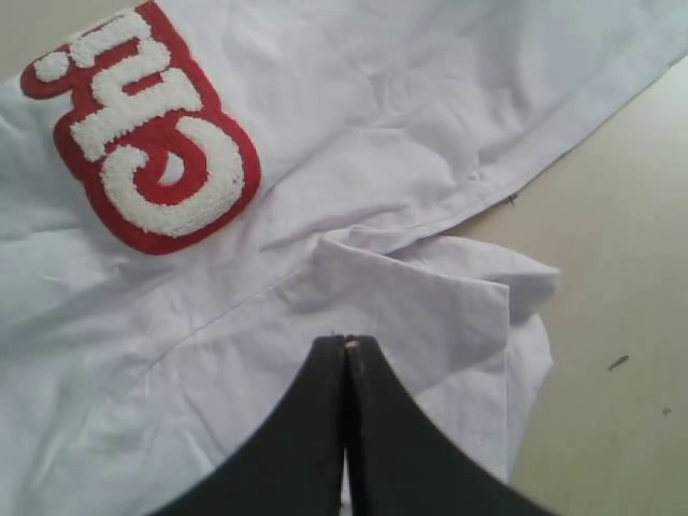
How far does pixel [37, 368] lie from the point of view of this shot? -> 258 mm
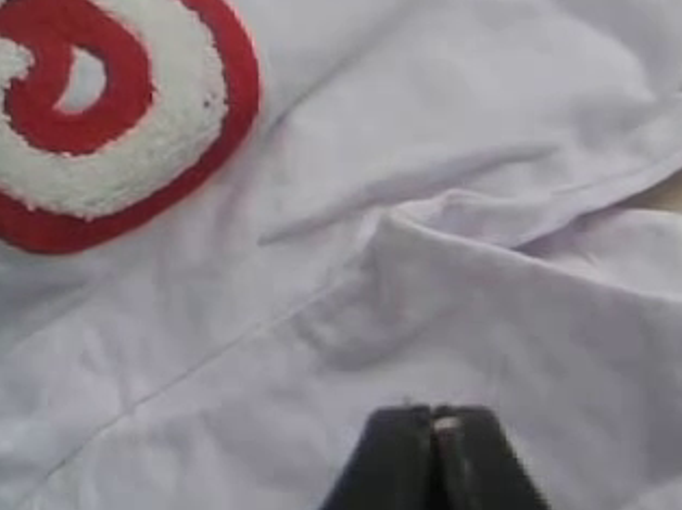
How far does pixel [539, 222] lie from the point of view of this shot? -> 262 mm
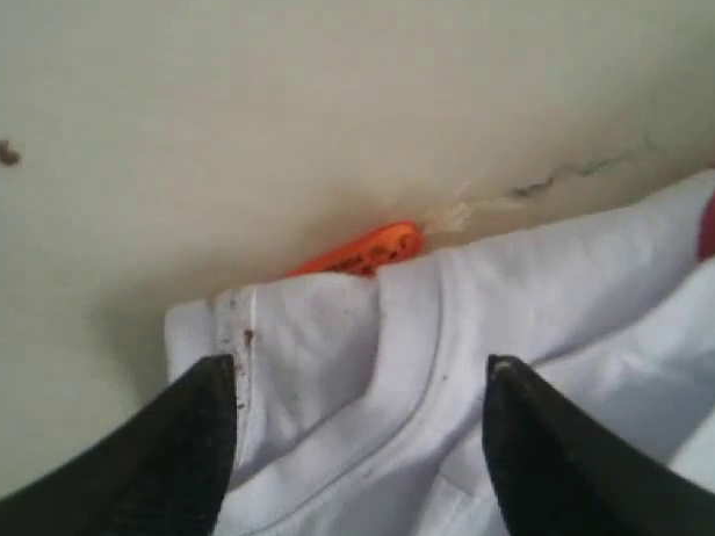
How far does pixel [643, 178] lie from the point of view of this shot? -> 212 mm
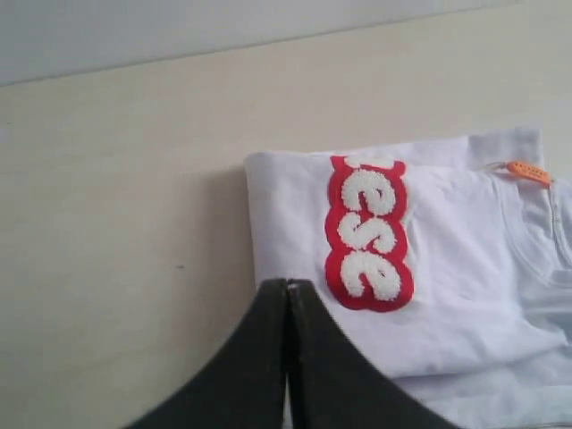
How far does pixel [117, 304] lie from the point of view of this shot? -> 353 mm
